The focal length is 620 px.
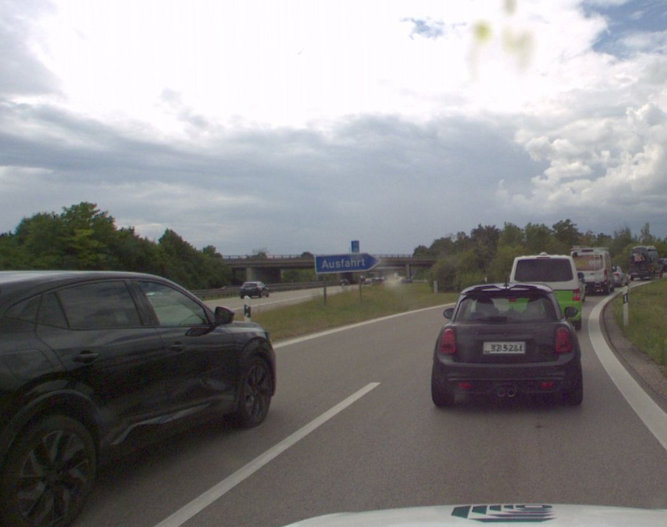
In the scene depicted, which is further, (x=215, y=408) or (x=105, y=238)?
(x=105, y=238)

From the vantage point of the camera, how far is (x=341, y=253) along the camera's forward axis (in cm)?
3385

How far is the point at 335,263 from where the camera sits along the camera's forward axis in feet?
111

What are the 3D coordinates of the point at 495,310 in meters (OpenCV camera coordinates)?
(2.30, 0.65, 8.31)

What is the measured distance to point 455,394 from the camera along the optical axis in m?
6.83

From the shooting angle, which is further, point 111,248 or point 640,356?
point 111,248

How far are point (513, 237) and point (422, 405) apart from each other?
234 ft

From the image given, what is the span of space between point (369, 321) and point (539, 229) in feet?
196

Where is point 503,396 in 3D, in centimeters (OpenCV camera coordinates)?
(205, 157, 707)

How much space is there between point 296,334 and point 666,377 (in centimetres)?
1006

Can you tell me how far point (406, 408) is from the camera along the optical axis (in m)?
6.80

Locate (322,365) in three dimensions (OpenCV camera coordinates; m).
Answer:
(-0.07, 1.71, 10.80)

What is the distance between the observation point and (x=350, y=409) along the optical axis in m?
7.19

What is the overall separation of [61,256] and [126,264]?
7.37 meters

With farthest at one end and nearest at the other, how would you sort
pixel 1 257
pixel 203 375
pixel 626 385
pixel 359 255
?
pixel 1 257, pixel 359 255, pixel 626 385, pixel 203 375

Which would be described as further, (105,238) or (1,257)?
(105,238)

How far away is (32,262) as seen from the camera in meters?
75.4

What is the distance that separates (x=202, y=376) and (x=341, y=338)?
9.36m

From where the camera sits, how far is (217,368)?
626 cm

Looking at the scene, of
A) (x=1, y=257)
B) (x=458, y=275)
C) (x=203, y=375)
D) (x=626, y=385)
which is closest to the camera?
(x=203, y=375)

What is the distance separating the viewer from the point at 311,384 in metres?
9.03

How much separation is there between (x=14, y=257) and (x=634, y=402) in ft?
249

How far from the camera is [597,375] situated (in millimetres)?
8148
